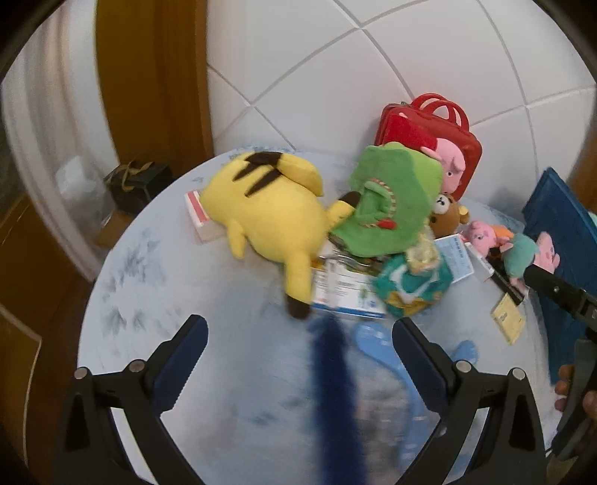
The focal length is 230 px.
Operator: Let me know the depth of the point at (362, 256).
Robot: roughly 36.9 cm
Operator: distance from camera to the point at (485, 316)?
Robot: roughly 35.3 cm
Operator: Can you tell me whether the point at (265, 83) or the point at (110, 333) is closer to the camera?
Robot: the point at (110, 333)
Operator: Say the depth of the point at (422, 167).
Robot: roughly 32.5 cm
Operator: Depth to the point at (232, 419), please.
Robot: roughly 23.6 cm
